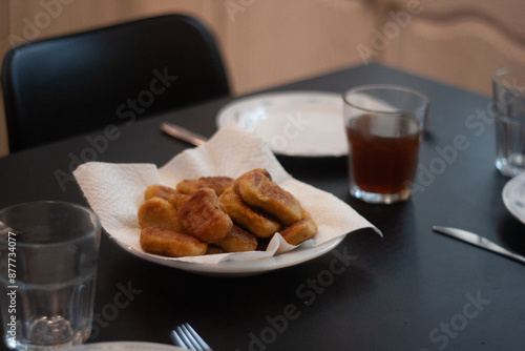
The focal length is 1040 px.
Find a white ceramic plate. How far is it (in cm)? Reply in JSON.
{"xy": [246, 265], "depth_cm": 78.6}
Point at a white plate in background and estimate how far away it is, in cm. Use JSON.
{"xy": [292, 122], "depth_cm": 113.3}
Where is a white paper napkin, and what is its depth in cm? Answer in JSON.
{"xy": [197, 163], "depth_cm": 93.7}
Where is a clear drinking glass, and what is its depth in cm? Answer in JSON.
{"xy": [383, 141], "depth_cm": 95.1}
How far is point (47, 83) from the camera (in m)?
1.196
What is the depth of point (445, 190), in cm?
98.4
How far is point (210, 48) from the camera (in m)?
1.349
